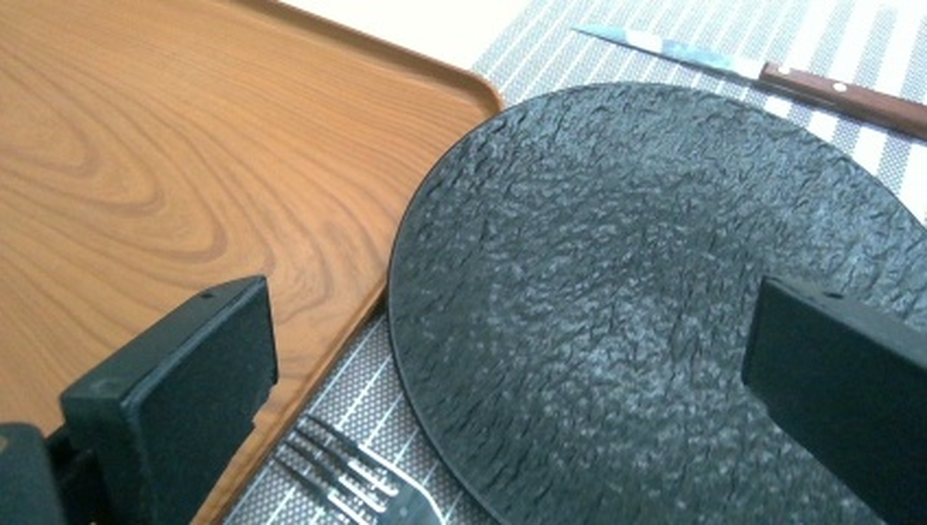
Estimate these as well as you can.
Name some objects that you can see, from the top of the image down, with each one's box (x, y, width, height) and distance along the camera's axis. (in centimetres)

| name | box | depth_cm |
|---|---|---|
| brown wooden tray | [0, 0, 501, 521] | 24.2 |
| knife with wooden handle | [575, 24, 352, 118] | 23.5 |
| round black stone plate | [389, 85, 538, 440] | 18.9 |
| silver fork | [273, 416, 171, 109] | 16.9 |

